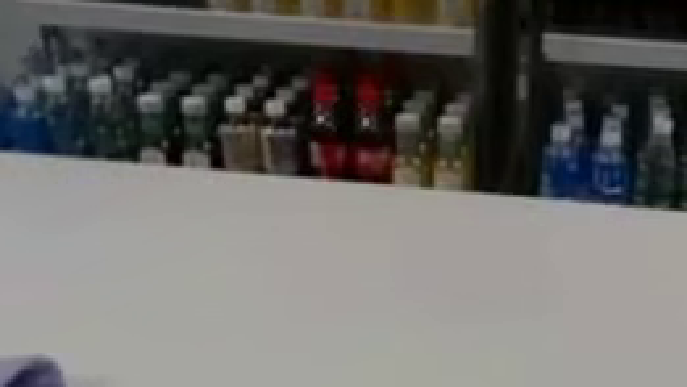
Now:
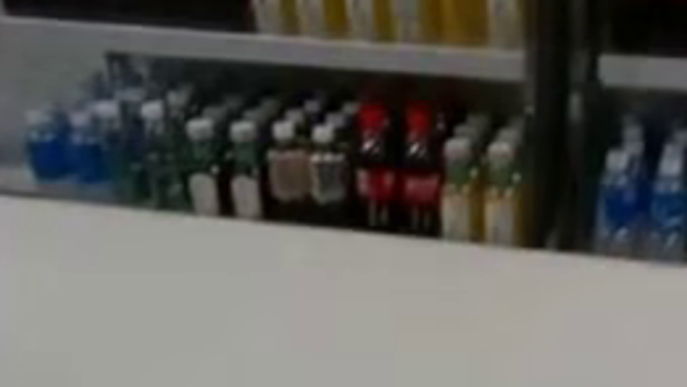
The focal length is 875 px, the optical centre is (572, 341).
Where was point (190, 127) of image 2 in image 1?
[139, 102]
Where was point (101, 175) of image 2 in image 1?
[47, 149]
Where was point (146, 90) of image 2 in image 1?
[89, 65]
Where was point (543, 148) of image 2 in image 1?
[486, 124]
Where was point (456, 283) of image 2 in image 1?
[456, 224]
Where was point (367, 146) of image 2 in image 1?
[319, 120]
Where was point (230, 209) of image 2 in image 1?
hidden
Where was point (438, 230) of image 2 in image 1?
hidden
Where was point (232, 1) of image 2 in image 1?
out of view
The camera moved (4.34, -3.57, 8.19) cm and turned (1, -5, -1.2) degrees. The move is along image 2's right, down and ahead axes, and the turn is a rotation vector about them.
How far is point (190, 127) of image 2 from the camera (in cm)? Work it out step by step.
In image 1: (139, 102)
Lens distortion: small
Corrected for the turn = (139, 102) rotated by (-1, 5, 1.2) degrees = (237, 119)
Shift in x = 237 - 190 = 47 px
Pixels from centre = 237 - 572 = -335 px
Depth = (focal length * move right - pixels from centre * move ahead) / shift = (875 * 4.34 - (-335) * 8.19) / 47 = (3797.5 - (-2743.65)) / 47 = 6541.15 / 47 = 139.2 cm
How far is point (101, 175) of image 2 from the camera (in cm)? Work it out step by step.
In image 1: (47, 149)
Lens distortion: small
Corrected for the turn = (47, 149) rotated by (-1, 5, 1.2) degrees = (151, 164)
Shift in x = 151 - 101 = 50 px
Pixels from centre = 151 - 572 = -421 px
Depth = (focal length * move right - pixels from centre * move ahead) / shift = (875 * 4.34 - (-421) * 8.19) / 50 = (3797.5 - (-3447.99)) / 50 = 7245.49 / 50 = 144.9 cm
